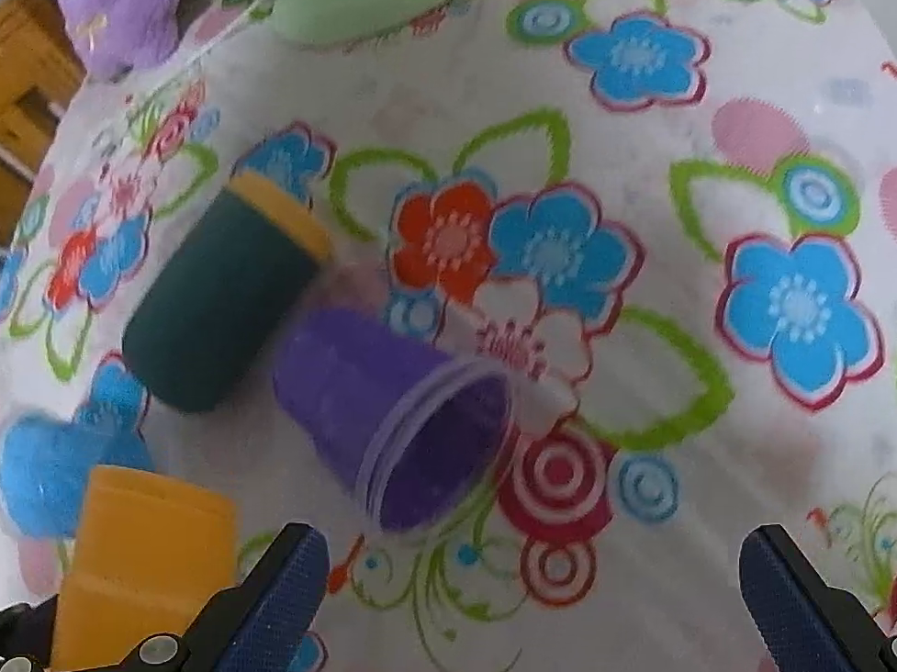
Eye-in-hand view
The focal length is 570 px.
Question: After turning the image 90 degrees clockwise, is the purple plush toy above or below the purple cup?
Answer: above

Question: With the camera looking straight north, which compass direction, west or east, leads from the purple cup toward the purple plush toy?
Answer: west

